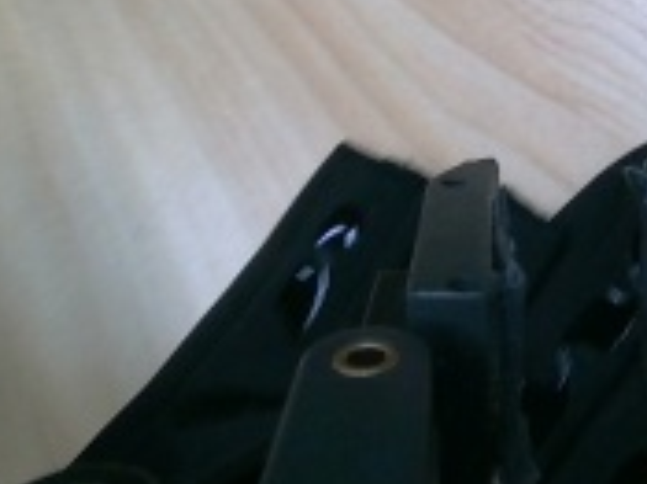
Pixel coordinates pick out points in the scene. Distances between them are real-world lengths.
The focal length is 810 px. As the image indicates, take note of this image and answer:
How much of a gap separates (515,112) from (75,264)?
118 millimetres

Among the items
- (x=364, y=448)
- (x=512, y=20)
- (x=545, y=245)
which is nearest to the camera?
(x=364, y=448)

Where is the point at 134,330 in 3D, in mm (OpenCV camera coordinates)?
(-43, 21, 211)

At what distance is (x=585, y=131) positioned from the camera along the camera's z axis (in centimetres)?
18.1

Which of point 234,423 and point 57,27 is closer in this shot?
point 234,423

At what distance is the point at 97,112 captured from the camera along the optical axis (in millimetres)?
236

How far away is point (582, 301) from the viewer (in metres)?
0.169

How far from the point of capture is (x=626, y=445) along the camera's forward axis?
15.7 cm

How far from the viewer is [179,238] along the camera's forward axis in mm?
214

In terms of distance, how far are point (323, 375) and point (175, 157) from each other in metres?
0.160

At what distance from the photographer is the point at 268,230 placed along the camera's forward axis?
0.205m

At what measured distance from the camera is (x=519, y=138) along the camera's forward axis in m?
0.186

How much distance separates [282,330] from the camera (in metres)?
0.194

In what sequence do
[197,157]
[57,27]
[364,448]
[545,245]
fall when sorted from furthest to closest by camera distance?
1. [57,27]
2. [197,157]
3. [545,245]
4. [364,448]

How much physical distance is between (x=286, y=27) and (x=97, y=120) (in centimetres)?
5.7

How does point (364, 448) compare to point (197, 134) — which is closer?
point (364, 448)

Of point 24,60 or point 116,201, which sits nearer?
point 116,201

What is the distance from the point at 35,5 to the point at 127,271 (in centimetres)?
9.5

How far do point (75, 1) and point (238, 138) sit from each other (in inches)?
2.99

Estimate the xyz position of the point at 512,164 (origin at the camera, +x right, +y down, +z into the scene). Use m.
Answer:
(0.044, -0.018, 0.185)

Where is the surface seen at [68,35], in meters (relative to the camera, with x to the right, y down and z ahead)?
(-0.072, -0.060, 0.249)

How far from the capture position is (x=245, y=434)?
0.623ft

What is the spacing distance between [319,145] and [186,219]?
3.8 cm
